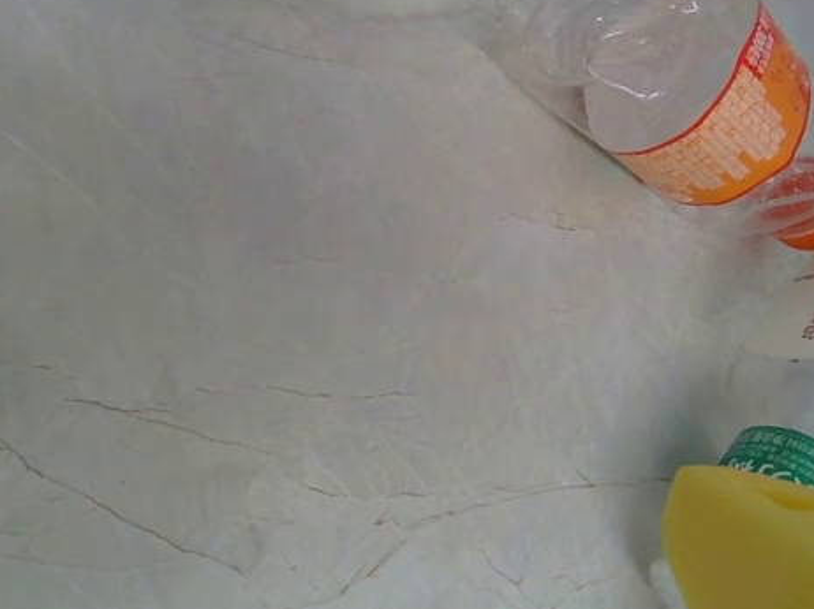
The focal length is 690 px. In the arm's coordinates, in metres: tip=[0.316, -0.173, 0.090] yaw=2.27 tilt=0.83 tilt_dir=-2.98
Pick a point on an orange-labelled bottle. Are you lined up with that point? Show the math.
Orange-labelled bottle: pixel (693, 85)
Where the gripper would land if lowered straight down: (159, 466)
Gap right in the image ≈ 0.125 m
Gap up in the image ≈ 0.097 m
Image right, in the arm's axes = (cos(yaw), sin(yaw)) = (cos(2.27), sin(2.27)) = (-0.644, 0.765)
Image up, in the arm's axes = (-sin(yaw), cos(yaw)) = (-0.765, -0.644)
Move = gap right · image right + gap up · image up = 0.125 · (-0.644, 0.765) + 0.097 · (-0.765, -0.644) = (-0.155, 0.033) m
Target = tip + move = (0.316, -0.173) + (-0.155, 0.033) = (0.161, -0.140) m
Length of the move = √((-0.155)² + 0.033²) = 0.158 m
Lined up (within 0.02 m)? 0.158 ≥ 0.02, so no
